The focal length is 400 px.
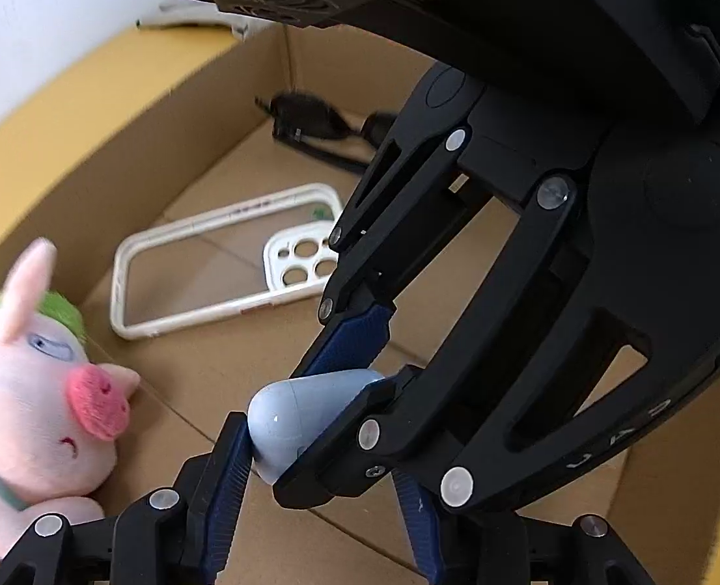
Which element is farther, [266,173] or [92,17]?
[92,17]

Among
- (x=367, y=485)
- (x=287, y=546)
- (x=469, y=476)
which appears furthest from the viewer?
(x=287, y=546)

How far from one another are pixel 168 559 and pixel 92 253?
219 millimetres

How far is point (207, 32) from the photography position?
0.472 meters

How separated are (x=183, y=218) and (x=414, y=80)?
19.1 cm

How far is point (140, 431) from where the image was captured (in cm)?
17.7

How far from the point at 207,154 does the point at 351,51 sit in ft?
0.442

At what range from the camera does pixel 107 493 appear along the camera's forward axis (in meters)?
0.158

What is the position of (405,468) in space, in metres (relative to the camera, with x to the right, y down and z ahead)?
(0.010, 0.036, 0.076)

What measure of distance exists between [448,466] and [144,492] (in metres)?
0.169

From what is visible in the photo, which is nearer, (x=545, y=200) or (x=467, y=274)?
(x=545, y=200)

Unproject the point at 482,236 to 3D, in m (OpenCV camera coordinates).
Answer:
(0.078, -0.036, 0.243)

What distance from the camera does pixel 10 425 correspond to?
0.102 meters

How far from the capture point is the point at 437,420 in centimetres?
7.3

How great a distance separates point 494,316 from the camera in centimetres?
6.9

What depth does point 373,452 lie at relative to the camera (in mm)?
81

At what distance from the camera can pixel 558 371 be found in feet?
0.185

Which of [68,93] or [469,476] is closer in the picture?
[469,476]

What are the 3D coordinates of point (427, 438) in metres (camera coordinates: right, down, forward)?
(0.014, 0.029, 0.075)

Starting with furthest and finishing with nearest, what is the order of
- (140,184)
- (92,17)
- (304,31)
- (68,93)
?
(92,17)
(68,93)
(304,31)
(140,184)

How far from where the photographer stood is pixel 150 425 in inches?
7.07

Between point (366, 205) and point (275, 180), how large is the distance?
165 mm

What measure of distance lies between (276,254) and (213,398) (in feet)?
0.296
